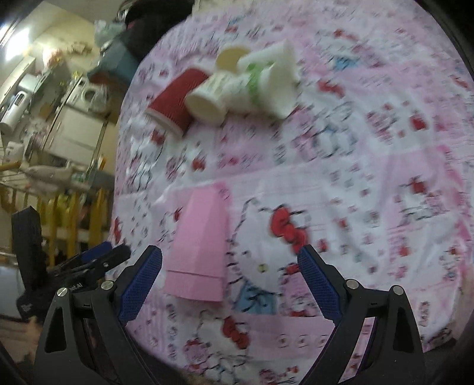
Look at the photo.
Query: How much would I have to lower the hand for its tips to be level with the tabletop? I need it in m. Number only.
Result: 0.080
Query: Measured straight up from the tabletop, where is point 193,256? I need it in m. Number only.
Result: 0.056
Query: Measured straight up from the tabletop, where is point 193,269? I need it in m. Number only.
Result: 0.059
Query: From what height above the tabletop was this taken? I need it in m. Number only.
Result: 0.200
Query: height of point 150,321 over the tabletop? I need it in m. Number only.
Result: 0.016
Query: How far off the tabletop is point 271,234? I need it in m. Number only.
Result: 0.000
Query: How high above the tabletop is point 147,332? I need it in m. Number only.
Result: 0.018
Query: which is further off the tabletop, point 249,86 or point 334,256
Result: point 249,86
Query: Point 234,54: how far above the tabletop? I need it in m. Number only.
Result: 0.065
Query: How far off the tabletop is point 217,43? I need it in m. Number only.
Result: 0.028
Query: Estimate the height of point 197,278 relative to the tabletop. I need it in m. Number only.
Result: 0.057
